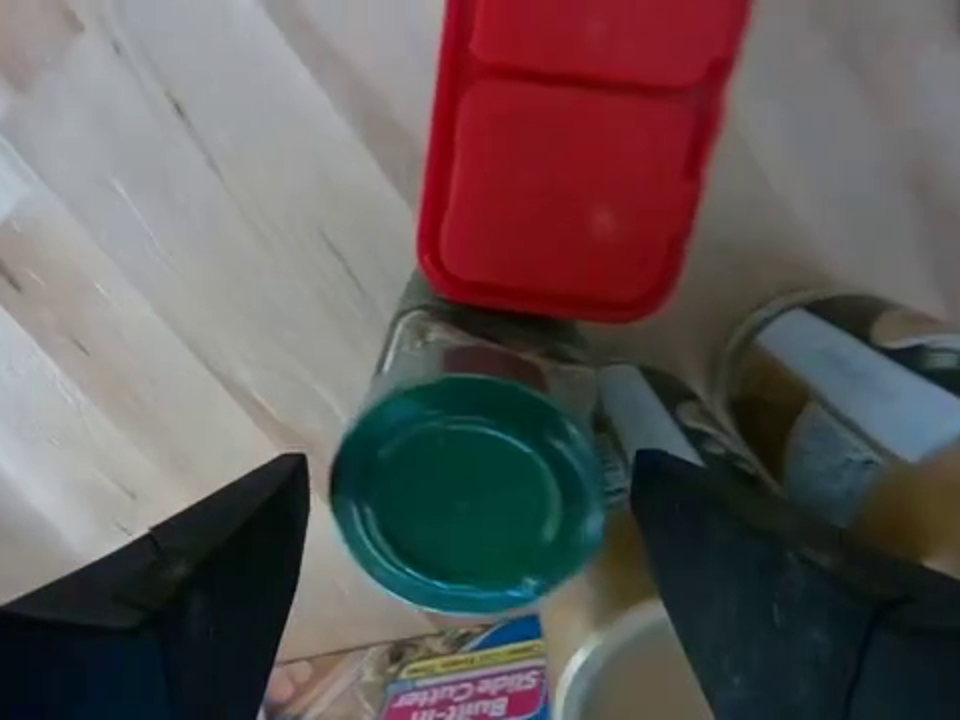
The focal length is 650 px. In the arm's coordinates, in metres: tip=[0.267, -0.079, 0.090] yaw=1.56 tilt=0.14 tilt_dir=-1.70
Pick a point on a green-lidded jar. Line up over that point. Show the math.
Green-lidded jar: at (467, 497)
Where the gripper would land: (476, 478)
Offset right in the image ≈ -0.001 m
Offset up in the image ≈ 0.003 m
Image right, in the arm's axes = (cos(yaw), sin(yaw)) = (cos(1.56), sin(1.56)) = (0.011, 1.000)
Image up, in the arm's axes = (-sin(yaw), cos(yaw)) = (-1.000, 0.011)
Move = offset right × image right + offset up × image up = -0.001 × (0.011, 1.000) + 0.003 × (-1.000, 0.011) = (-0.003, -0.001) m
Goal = tip + move = (0.267, -0.079) + (-0.003, -0.001) = (0.264, -0.080) m
Distance to move = √((-0.003)² + (-0.001)²) = 0.003 m
Already lined up (within 0.02 m)? 0.003 < 0.02, so yes
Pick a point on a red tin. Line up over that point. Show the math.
Red tin: at (583, 149)
Where the gripper would land: (476, 478)
Offset right in the image ≈ 0.015 m
Offset up in the image ≈ 0.052 m
Image right, in the arm's axes = (cos(yaw), sin(yaw)) = (cos(1.56), sin(1.56)) = (0.011, 1.000)
Image up, in the arm's axes = (-sin(yaw), cos(yaw)) = (-1.000, 0.011)
Move = offset right × image right + offset up × image up = 0.015 × (0.011, 1.000) + 0.052 × (-1.000, 0.011) = (-0.052, 0.016) m
Goal = tip + move = (0.267, -0.079) + (-0.052, 0.016) = (0.215, -0.063) m
Distance to move = √((-0.052)² + 0.016²) = 0.054 m
Already lined up (within 0.02 m)? 0.054 ≥ 0.02, so no
